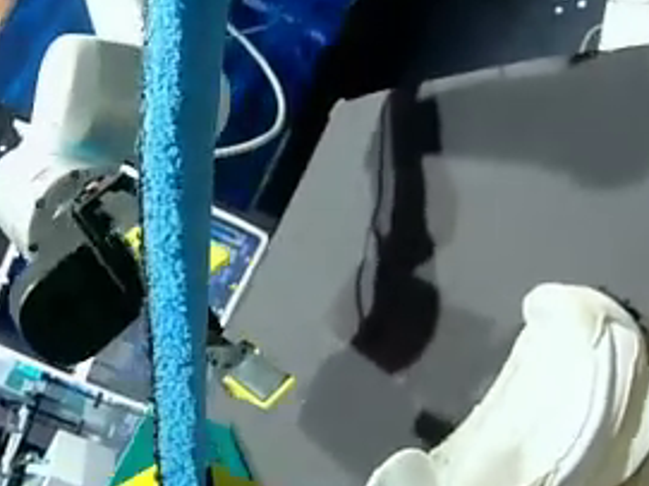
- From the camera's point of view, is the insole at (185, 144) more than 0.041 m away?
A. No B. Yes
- B
